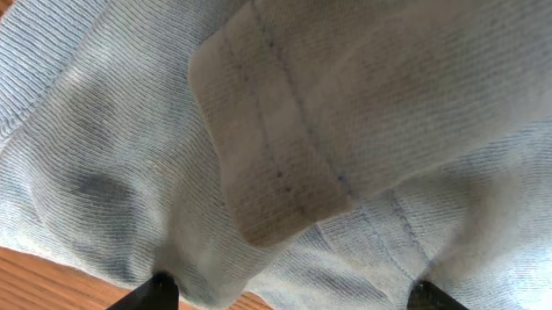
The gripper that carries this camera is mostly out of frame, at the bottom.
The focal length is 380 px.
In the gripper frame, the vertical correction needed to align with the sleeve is 57 mm up.
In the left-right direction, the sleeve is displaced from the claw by 19 mm to the right.
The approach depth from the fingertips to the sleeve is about 7 mm.
